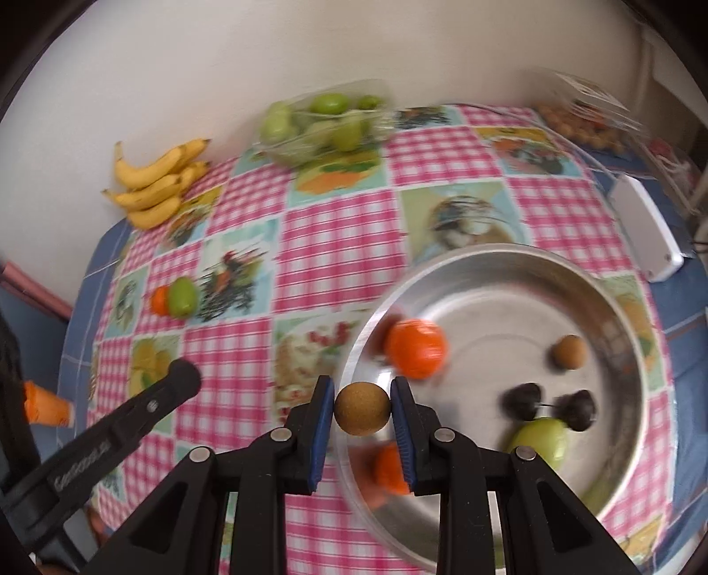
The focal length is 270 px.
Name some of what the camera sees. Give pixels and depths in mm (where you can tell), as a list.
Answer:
- steel bowl (601,324)
- green plum (542,438): 123 mm
- small brown round fruit (362,408): 111 mm

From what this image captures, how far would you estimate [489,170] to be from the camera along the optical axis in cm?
24.6

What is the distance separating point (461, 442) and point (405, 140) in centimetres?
35.0

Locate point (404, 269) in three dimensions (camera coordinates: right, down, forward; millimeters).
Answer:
(38, -36, 227)

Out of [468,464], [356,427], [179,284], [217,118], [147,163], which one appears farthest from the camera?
[147,163]

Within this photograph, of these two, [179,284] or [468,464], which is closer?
[468,464]

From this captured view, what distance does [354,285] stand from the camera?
233 mm

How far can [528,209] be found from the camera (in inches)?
8.64

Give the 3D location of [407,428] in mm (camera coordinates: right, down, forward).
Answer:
(16, 39, 85)

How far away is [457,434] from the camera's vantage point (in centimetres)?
7.9

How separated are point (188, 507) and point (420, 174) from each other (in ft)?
1.029

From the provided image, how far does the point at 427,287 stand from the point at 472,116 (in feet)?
1.017

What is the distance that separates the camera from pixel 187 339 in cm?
25.9

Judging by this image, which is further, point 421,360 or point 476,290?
point 476,290

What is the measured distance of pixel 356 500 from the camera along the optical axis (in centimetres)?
13.8

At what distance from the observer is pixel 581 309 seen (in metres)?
0.162

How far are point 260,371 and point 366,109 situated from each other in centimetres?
35.7

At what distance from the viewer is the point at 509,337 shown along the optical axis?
184 millimetres
